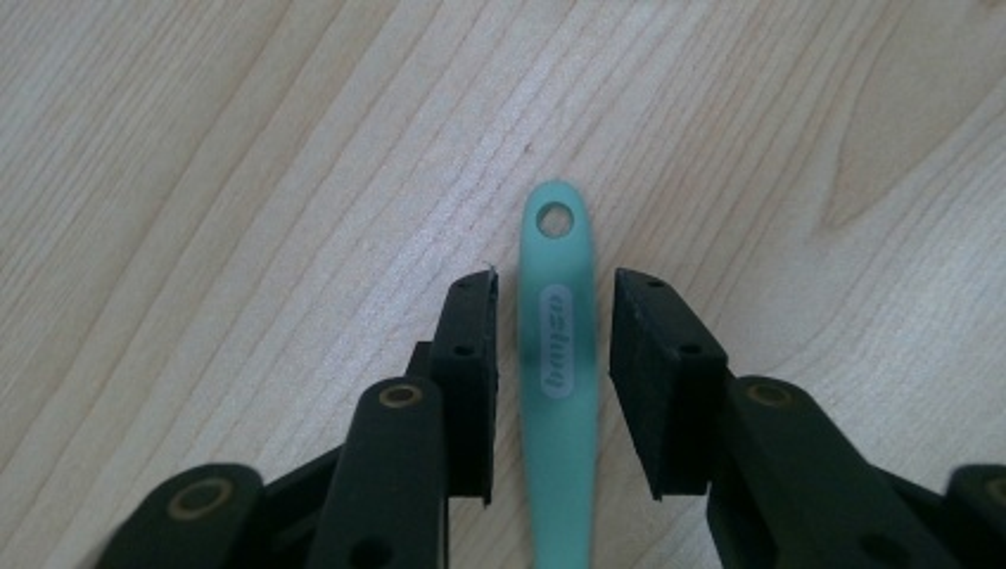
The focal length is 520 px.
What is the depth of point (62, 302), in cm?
12.9
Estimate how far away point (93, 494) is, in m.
0.13
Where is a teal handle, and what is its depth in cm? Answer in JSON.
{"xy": [556, 318], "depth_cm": 11.5}
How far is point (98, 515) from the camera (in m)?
0.13
